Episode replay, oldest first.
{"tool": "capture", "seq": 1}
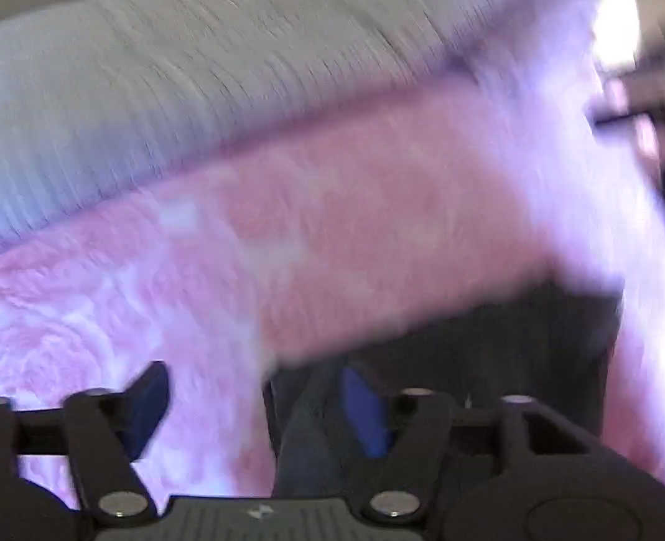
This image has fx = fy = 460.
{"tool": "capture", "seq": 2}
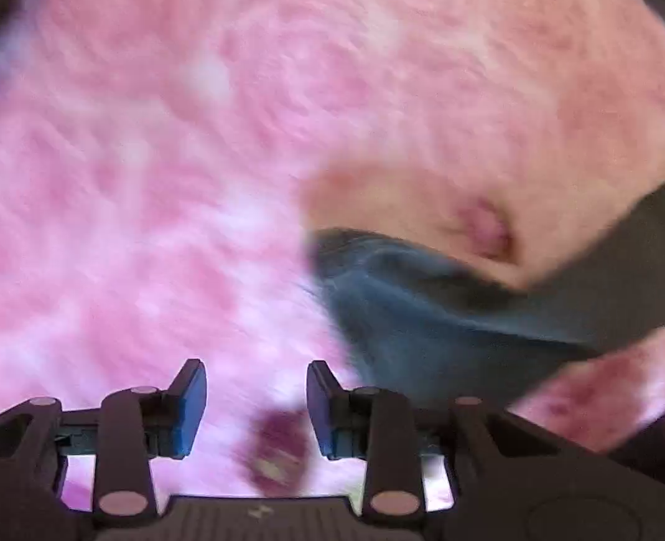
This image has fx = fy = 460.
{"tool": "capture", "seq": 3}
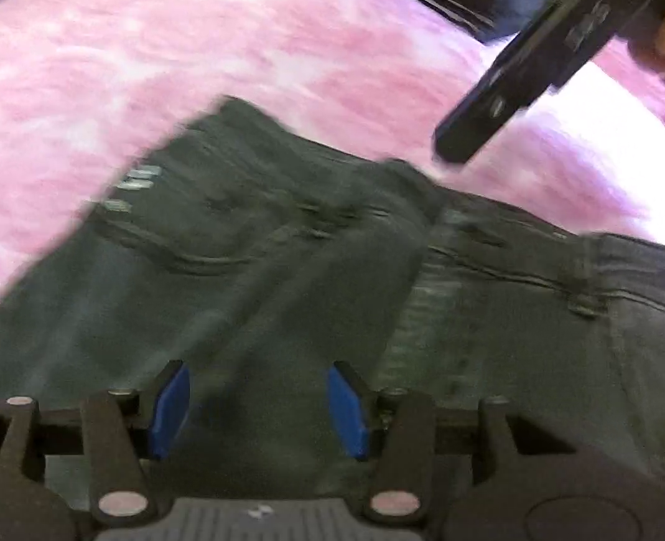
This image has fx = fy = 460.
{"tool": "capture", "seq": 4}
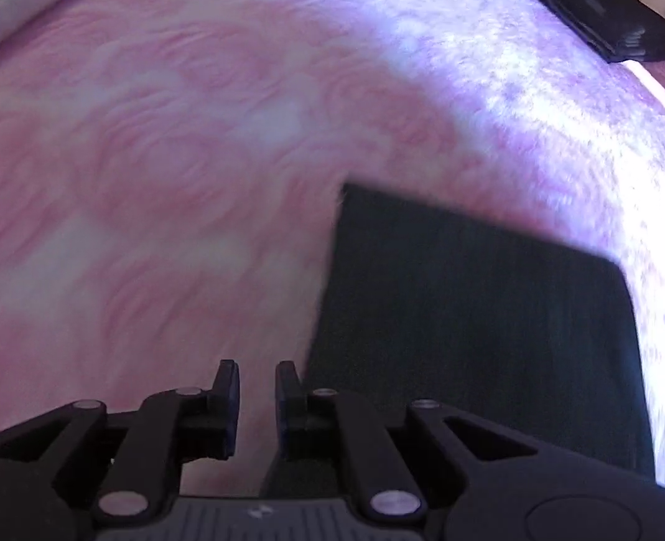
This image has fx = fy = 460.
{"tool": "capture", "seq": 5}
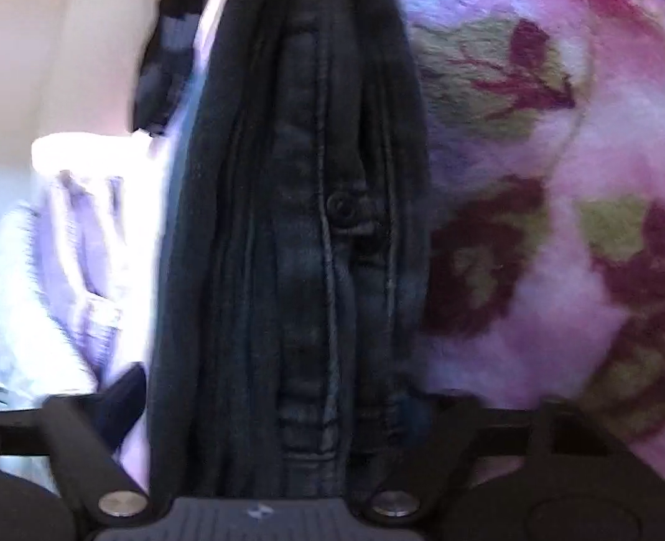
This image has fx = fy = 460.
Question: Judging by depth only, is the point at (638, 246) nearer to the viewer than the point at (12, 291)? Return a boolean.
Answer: true

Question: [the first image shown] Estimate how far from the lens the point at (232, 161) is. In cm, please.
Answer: 51.3 centimetres

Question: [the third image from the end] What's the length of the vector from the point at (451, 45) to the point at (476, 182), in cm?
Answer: 17.1 centimetres

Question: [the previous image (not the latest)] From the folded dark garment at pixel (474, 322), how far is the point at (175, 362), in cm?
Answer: 16.6 centimetres

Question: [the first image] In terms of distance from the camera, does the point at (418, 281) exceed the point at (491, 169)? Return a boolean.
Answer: false

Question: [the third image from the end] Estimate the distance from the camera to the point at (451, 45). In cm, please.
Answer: 37.0 centimetres

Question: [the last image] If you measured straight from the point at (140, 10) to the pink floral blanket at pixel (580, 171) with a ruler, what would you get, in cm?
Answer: 105.5 centimetres

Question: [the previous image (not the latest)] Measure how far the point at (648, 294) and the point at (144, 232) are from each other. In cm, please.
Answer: 38.5 centimetres

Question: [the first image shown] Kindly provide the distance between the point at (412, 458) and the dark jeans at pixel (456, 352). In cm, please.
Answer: 31.5 centimetres

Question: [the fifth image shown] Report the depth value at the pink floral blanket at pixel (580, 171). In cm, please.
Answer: 11.7 centimetres

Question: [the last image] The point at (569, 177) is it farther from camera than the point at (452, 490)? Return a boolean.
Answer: true

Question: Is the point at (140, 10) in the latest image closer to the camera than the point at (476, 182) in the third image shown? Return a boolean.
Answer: false

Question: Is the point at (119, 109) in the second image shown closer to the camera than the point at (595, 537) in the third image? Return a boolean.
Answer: false

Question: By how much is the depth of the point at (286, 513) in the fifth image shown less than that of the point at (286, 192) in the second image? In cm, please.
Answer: 13.9 centimetres

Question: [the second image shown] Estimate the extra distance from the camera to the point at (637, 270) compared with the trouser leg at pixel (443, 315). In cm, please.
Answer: 4.4 centimetres

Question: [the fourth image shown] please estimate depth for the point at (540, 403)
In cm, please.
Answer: 24.1 centimetres

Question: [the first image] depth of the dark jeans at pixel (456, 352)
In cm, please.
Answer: 37.6 centimetres

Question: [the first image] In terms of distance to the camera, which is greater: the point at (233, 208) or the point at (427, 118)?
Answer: the point at (427, 118)

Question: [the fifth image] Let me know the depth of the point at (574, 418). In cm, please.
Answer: 8.5 centimetres

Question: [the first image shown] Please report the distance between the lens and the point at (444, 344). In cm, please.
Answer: 38.0 centimetres

